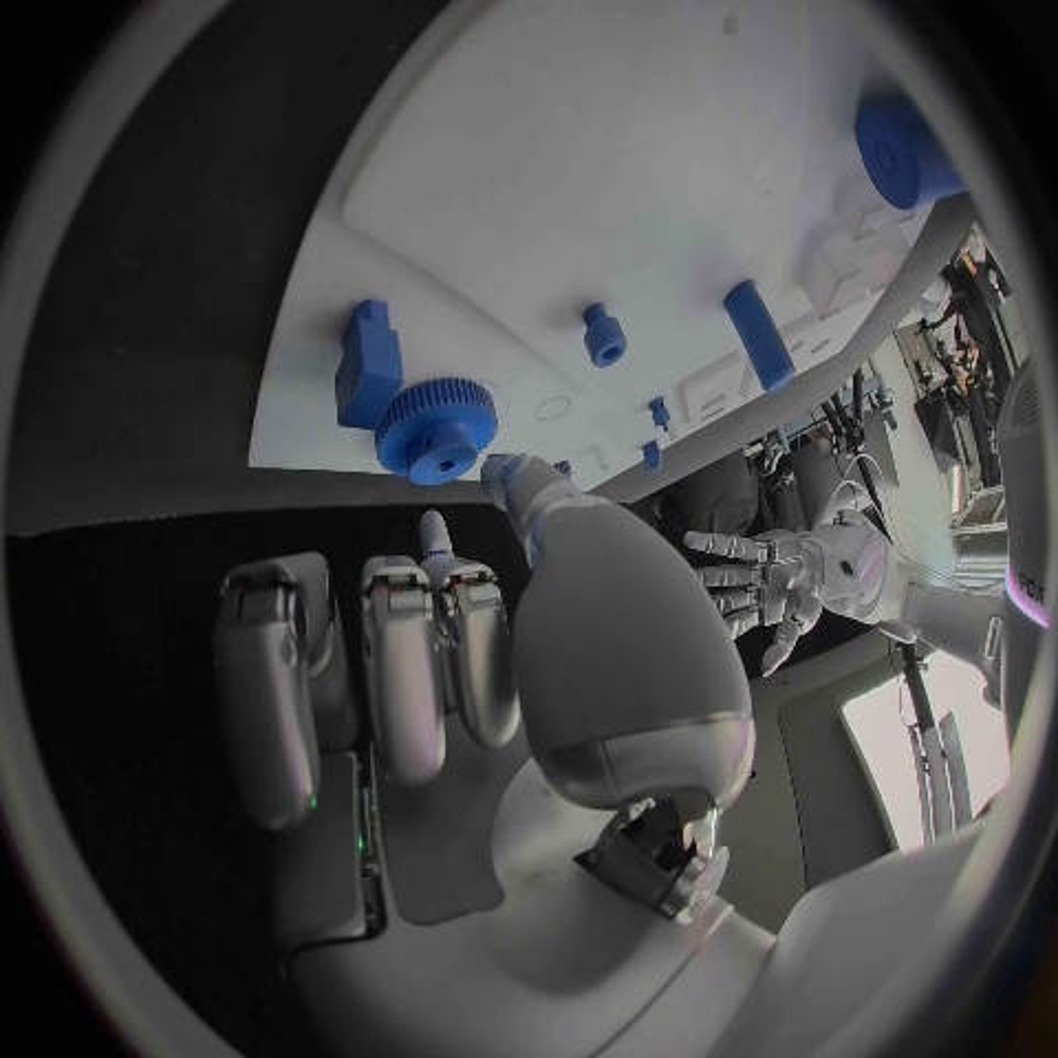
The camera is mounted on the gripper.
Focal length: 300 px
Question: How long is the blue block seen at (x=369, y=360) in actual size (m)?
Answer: 0.03 m

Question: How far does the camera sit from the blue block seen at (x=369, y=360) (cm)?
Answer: 6 cm

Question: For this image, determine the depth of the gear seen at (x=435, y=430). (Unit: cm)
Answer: 12 cm

